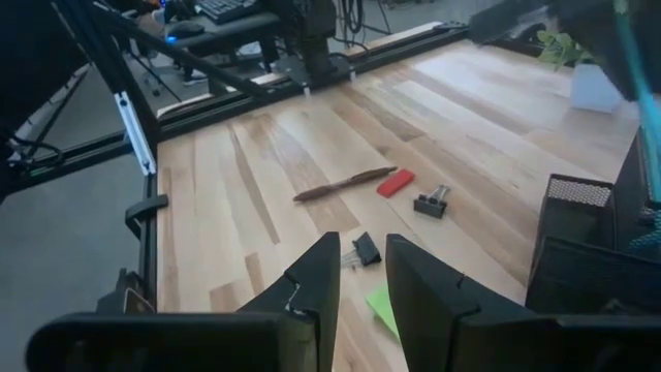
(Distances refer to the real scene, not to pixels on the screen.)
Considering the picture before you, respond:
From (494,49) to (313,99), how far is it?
15.95 inches

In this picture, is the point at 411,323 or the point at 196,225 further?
the point at 196,225

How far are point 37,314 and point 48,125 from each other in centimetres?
263.1

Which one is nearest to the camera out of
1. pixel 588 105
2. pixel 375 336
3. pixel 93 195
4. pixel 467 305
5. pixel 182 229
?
pixel 467 305

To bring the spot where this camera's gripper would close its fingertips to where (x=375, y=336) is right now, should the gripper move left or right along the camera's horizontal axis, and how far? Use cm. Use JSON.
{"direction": "right", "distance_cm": 2.6}

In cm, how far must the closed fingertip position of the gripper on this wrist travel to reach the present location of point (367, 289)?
22.5

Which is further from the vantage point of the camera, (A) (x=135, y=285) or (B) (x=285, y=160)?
(B) (x=285, y=160)

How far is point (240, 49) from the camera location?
1.12 m

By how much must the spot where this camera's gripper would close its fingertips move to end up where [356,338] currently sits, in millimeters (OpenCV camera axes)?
(11, 109, 175)

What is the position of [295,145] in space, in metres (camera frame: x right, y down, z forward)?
(-0.059, -0.071, 0.551)

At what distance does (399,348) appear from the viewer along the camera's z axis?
271 mm

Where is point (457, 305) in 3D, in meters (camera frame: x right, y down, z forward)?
(0.023, 0.022, 0.061)

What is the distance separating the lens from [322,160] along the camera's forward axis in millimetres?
502

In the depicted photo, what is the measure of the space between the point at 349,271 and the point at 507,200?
0.20m

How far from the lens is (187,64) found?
0.59 metres

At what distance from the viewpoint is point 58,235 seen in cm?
194.0

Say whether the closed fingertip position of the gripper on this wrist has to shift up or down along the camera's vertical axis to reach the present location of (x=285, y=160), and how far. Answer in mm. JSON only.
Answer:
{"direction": "up", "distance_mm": 62}

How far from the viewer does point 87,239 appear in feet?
6.11

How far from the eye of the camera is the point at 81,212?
6.827ft

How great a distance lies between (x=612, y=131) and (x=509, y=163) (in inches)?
5.94

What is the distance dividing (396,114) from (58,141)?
3.49 m

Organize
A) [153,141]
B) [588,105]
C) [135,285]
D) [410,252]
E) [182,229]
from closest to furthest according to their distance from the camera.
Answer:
1. [410,252]
2. [135,285]
3. [182,229]
4. [588,105]
5. [153,141]

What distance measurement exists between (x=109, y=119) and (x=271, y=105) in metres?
3.16

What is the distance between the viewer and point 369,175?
447 mm

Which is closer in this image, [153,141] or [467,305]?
[467,305]

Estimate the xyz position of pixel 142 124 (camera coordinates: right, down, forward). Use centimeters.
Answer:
(-34.9, -11.8, 61.2)

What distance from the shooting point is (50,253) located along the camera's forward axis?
71.54 inches
